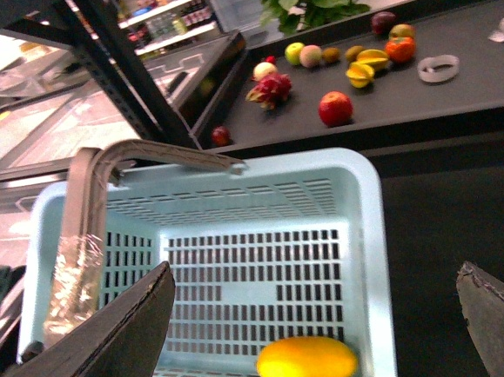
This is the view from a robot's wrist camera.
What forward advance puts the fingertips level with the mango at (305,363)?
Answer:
16.6 cm
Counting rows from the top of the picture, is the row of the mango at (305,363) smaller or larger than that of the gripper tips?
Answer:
larger
